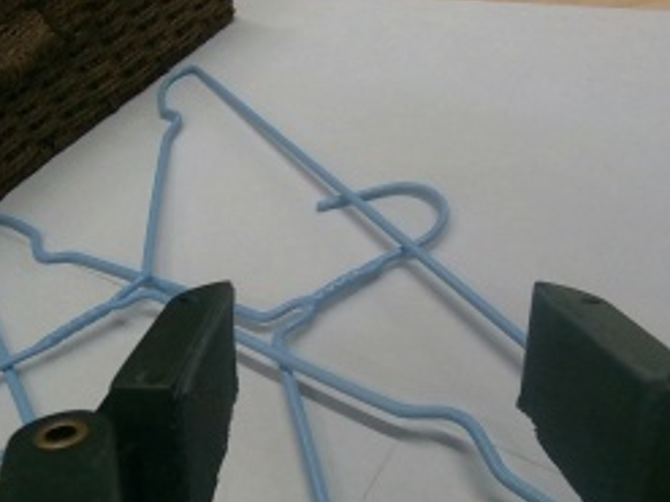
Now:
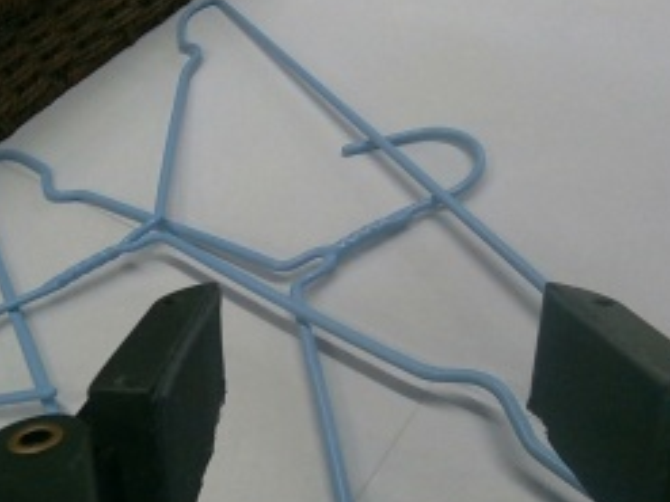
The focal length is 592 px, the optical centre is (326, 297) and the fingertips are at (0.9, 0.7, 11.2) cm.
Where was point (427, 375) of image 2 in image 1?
[403, 413]
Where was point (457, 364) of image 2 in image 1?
[430, 402]
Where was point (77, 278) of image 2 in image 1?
[69, 335]
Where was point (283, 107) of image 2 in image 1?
[260, 167]
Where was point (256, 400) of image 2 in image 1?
[243, 444]
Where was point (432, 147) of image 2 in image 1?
[400, 201]
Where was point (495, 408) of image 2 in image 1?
[467, 441]
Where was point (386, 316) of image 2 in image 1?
[363, 359]
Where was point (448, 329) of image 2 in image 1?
[421, 370]
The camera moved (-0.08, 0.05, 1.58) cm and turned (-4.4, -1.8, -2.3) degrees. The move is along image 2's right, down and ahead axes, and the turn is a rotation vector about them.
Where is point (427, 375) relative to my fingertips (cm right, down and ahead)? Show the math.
Same point in image 1: (403, 413)
Lens distortion: small
Without the rotation = (403, 413) rotated by (4.4, 1.8, 2.3) degrees = (417, 370)
Parallax in x = 417 - 427 = -10 px
Pixels from centre = 417 - 326 = 91 px
Depth = (focal length * move right - pixels from centre * move ahead) / parallax = (592 * (-0.08) - 91 * 1.58) / (-10) = (-47.36 - 143.78) / (-10) = -191.14 / (-10) = 19.1 cm
Right of the camera = (x - centre x) * depth / focal length = (427 - 326) * 19.1 / 592 = 3.3 cm
Down from the camera = (y - centre y) * depth / focal length = (375 - 297) * 19.1 / 592 = 2.5 cm
Offset = (right, down, depth) - fingertips = (3.3, 2.5, 19.1) - (0.9, 0.7, 11.2) = (2.4, 1.8, 7.9) cm
Between the fingers? no
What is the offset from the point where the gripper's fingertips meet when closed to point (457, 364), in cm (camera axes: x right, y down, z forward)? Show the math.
Same point in image 1: (430, 402)
Lens distortion: small
Without the rotation = (430, 402) rotated by (4.4, 1.8, 2.3) degrees = (445, 361)
Parallax in x = 445 - 457 = -12 px
Pixels from centre = 445 - 326 = 119 px
Depth = (focal length * move right - pixels from centre * move ahead) / parallax = (592 * (-0.08) - 119 * 1.58) / (-12) = (-47.36 - 188.02) / (-12) = -235.38 / (-12) = 19.6 cm
Right of the camera = (x - centre x) * depth / focal length = (457 - 326) * 19.6 / 592 = 4.3 cm
Down from the camera = (y - centre y) * depth / focal length = (364 - 297) * 19.6 / 592 = 2.2 cm
Offset = (right, down, depth) - fingertips = (4.3, 2.2, 19.6) - (0.9, 0.7, 11.2) = (3.4, 1.5, 8.4) cm
Between the fingers? no
